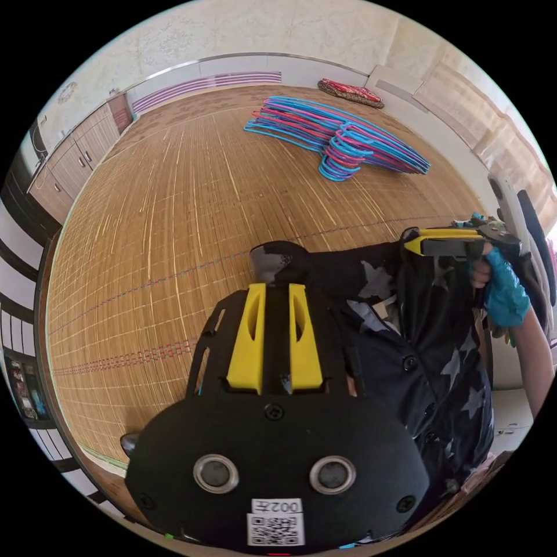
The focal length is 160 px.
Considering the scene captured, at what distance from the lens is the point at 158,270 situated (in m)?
0.289

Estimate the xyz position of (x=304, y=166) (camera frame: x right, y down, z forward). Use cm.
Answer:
(7.4, -36.0, 42.5)

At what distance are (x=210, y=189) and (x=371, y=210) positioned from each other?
441mm

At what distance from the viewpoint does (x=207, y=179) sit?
0.385m

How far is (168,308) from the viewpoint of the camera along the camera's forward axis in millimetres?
266

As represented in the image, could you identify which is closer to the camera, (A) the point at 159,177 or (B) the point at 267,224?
(B) the point at 267,224

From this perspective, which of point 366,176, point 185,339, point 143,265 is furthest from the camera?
point 366,176

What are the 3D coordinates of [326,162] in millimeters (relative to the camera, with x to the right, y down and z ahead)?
(135, -354, 390)

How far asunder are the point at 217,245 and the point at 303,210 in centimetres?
21.1

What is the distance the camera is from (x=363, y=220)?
369mm

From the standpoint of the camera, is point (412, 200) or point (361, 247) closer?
point (361, 247)

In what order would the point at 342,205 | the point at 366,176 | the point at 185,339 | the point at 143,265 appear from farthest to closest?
the point at 366,176, the point at 342,205, the point at 143,265, the point at 185,339

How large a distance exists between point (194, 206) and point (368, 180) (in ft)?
1.777

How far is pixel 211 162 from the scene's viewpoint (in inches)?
16.42

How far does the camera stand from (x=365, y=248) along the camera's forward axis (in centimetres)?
33.2

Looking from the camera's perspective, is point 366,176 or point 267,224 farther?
point 366,176

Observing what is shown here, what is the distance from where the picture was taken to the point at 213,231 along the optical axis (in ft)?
1.069

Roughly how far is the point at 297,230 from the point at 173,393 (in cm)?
40.4

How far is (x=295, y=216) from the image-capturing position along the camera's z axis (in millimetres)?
351

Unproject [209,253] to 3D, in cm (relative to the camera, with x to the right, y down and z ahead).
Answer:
(-14.2, -6.1, 30.8)

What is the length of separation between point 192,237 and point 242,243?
11.7 centimetres

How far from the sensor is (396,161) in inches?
15.99

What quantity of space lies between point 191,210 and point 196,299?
23.0cm
